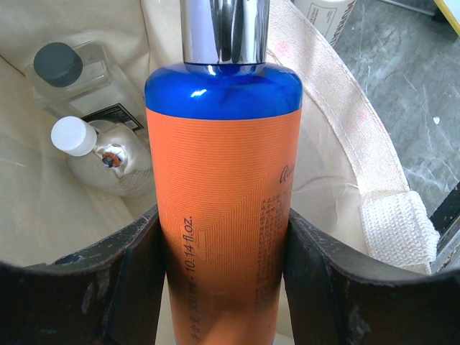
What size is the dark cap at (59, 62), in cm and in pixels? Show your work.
True span ≈ 3.5 cm
Edges: (43, 79), (73, 49)
Span in pixels = √((73 − 43)² + (79 − 49)²) = 42 px
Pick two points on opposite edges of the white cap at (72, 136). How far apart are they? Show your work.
True span ≈ 3.0 cm
Edges: (65, 152), (81, 120)
Span in pixels = √((81 − 65)² + (152 − 120)²) = 36 px
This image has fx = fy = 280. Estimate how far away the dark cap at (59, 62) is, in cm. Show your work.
Distance = focal length × true span / span in pixels = 280 × 3.5 / 42 = 23.3 cm
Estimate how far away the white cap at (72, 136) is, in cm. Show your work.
Distance = focal length × true span / span in pixels = 280 × 3.0 / 36 = 23.3 cm
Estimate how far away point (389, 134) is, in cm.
38.8
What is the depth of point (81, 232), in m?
0.261
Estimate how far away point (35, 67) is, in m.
0.232
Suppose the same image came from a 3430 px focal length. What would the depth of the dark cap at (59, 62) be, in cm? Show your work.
Distance = focal length × true span / span in pixels = 3430 × 3.5 / 42 = 285.8 cm
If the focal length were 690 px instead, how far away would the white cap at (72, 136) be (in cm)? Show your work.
Distance = focal length × true span / span in pixels = 690 × 3.0 / 36 = 57.5 cm
